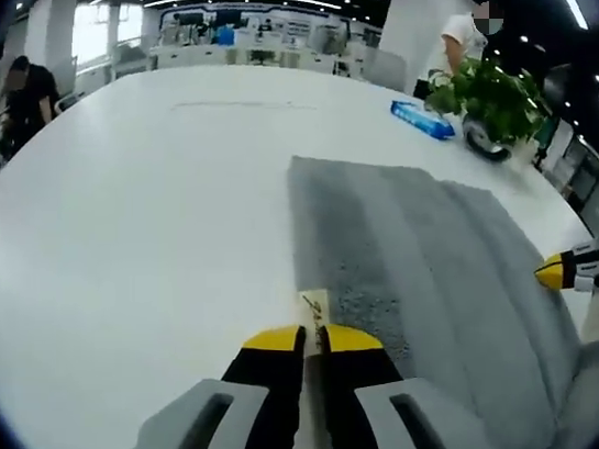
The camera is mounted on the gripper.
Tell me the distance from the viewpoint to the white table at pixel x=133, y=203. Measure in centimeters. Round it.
The camera is 17 centimeters from the white table at pixel x=133, y=203.
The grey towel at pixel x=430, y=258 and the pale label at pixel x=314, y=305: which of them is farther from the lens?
The grey towel is farther.
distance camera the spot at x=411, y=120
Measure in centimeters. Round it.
Close to 50 centimeters.
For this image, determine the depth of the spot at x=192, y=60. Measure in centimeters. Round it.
Approximately 179 centimeters.
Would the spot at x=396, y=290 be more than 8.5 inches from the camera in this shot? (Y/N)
N
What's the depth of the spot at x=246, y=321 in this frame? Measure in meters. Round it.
0.12 meters.
